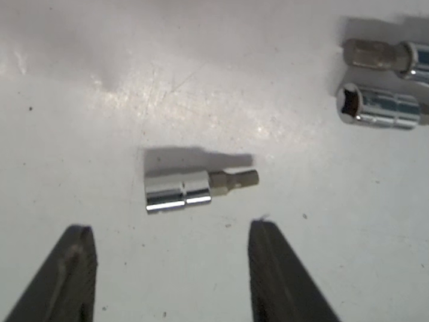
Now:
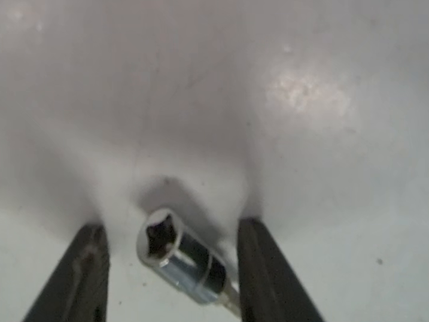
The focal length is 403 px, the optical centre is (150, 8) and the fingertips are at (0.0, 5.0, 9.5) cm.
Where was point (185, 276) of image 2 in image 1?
[173, 202]
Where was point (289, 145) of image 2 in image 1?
[236, 129]
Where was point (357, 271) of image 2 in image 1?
[291, 225]
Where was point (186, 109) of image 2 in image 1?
[171, 107]
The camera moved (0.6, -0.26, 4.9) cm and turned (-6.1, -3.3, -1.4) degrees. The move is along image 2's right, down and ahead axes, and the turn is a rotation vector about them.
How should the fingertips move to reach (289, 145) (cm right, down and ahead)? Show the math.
In image 1: (236, 129)
Lens distortion: small
With the camera's turn undone = (236, 129) rotated by (6.1, 3.3, 1.4) degrees = (256, 87)
Disparity in y = 87 − 145 = -58 px
Pixels from centre = 87 − 8 = 79 px
Depth = (focal length × move down − pixels from centre × move ahead) / disparity = (403 × (-0.26) − 79 × 4.9) / (-58) = (-104.78 − 387.1) / (-58) = -491.88 / (-58) = 8.5 cm
Right of the camera ≈ 2.9 cm
Down from the camera ≈ 2.7 cm
From the fingertips = (right, down, depth) − fingertips = (2.9, 2.7, 8.5) − (0.0, 5.0, 9.5) = (2.9, -2.3, -1.0) cm
Between the fingers? no
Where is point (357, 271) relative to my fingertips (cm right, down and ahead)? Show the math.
In image 1: (291, 225)
Lens distortion: small
With the camera's turn undone = (291, 225) rotated by (6.1, 3.3, 1.4) degrees = (305, 180)
Disparity in y = 180 − 271 = -91 px
Pixels from centre = 180 − 8 = 172 px
Depth = (focal length × move down − pixels from centre × move ahead) / disparity = (403 × (-0.26) − 172 × 4.9) / (-91) = (-104.78 − 842.8) / (-91) = -947.58 / (-91) = 10.4 cm
Right of the camera ≈ 5.3 cm
Down from the camera ≈ 6.4 cm
From the fingertips = (right, down, depth) − fingertips = (5.3, 6.4, 10.4) − (0.0, 5.0, 9.5) = (5.3, 1.4, 0.9) cm
Between the fingers? no
